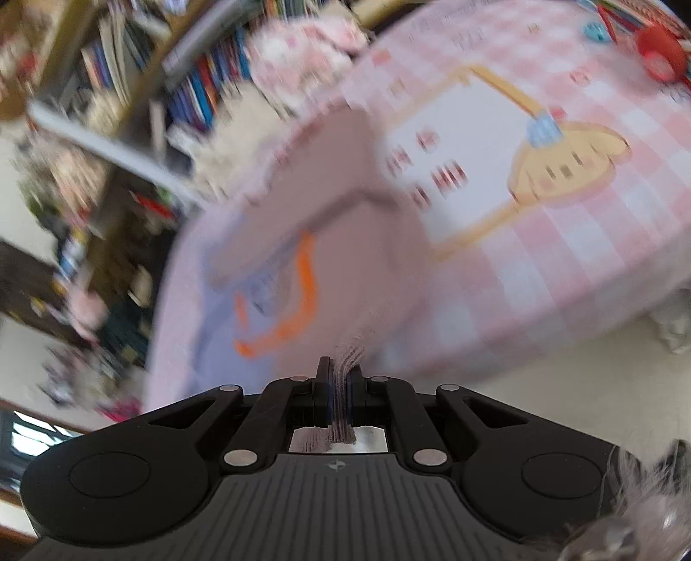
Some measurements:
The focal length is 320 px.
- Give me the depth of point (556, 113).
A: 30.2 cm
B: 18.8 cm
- B: 18.8 cm
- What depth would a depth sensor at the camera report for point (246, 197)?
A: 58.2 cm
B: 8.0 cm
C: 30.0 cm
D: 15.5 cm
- A: 58.2 cm
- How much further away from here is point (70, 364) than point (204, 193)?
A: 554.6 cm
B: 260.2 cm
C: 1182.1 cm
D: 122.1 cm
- D: 122.1 cm
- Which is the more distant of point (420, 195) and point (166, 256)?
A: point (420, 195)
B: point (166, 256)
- B: point (166, 256)
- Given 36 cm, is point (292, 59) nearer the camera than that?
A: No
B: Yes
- A: No
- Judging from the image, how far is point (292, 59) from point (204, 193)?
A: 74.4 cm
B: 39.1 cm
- B: 39.1 cm
